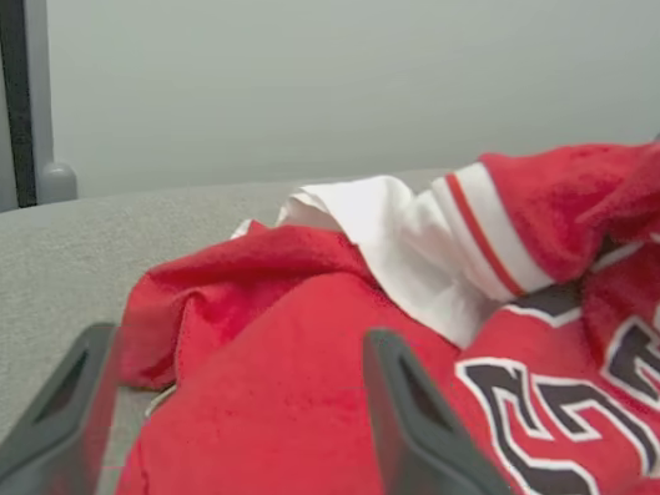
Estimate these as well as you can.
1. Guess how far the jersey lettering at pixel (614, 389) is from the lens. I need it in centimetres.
17.0 centimetres.
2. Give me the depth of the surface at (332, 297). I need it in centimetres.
20.1 centimetres.
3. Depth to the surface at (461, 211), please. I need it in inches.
7.4 inches.
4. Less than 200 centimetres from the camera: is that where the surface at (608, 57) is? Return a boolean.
True
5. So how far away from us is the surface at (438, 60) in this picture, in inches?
31.5 inches.
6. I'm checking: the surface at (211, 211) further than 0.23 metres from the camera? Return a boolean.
True
